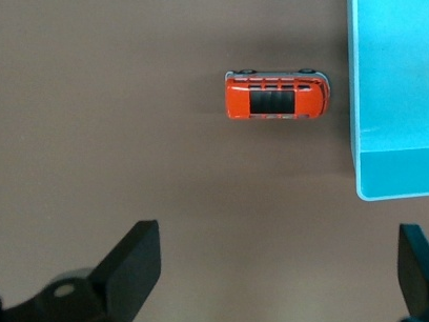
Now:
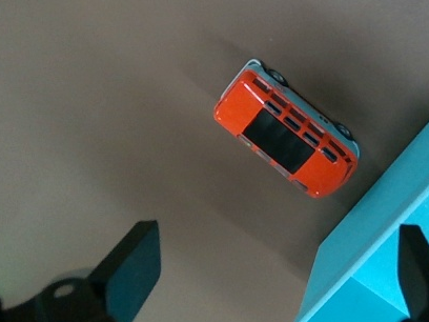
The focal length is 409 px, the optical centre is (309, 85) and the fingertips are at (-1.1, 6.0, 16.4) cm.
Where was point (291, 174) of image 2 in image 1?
[293, 113]
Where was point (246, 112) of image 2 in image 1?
[243, 100]
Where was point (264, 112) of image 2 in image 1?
[252, 92]
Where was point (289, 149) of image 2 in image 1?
[281, 101]
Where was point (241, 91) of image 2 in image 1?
[232, 92]
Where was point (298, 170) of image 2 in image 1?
[295, 109]
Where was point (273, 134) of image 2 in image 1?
[266, 99]
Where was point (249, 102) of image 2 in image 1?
[241, 94]
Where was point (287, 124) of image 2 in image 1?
[269, 89]
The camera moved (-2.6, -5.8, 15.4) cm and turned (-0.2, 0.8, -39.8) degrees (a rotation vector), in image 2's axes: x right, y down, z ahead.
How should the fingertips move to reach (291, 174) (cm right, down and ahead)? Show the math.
Match in image 1: (293, 113)
Lens distortion: small
With the camera's turn undone = (293, 113) rotated by (0.2, -0.8, 39.8) degrees = (274, 93)
Shift in y = 93 - 174 = -81 px
Pixels from centre = 93 - 85 = 8 px
Depth = (focal length · move down - pixels from centre · move ahead) / shift = (409 · (-5.8) - 8 · 15.4) / (-81) = (-2372.2 - 123.2) / (-81) = -2495.4 / (-81) = 30.8 cm
Right of the camera = (x - centre x) · depth / focal length = (291 - 309) · 30.8 / 409 = -1.4 cm
Down from the camera = (y - centre y) · depth / focal length = (174 - 85) · 30.8 / 409 = 6.7 cm
From the fingertips = (right, down, depth) - fingertips = (-1.4, 6.7, 30.8) - (-1.1, 6.0, 16.4) = (-0.3, 0.7, 14.4) cm
Is that point where the fingertips would close? no
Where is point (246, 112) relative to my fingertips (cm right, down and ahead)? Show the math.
Match in image 1: (243, 100)
Lens distortion: small
With the camera's turn undone = (243, 100) rotated by (0.2, -0.8, 39.8) degrees = (244, 51)
Shift in y = 51 - 112 = -61 px
Pixels from centre = 51 - 85 = -34 px
Depth = (focal length · move down - pixels from centre · move ahead) / shift = (409 · (-5.8) - (-34) · 15.4) / (-61) = (-2372.2 - (-523.6)) / (-61) = -1848.6 / (-61) = 30.3 cm
Right of the camera = (x - centre x) · depth / focal length = (246 - 309) · 30.3 / 409 = -4.7 cm
Down from the camera = (y - centre y) · depth / focal length = (112 - 85) · 30.3 / 409 = 2.0 cm
From the fingertips = (right, down, depth) - fingertips = (-4.7, 2.0, 30.3) - (-1.1, 6.0, 16.4) = (-3.6, -4.0, 13.9) cm
Is that point where the fingertips would close? no
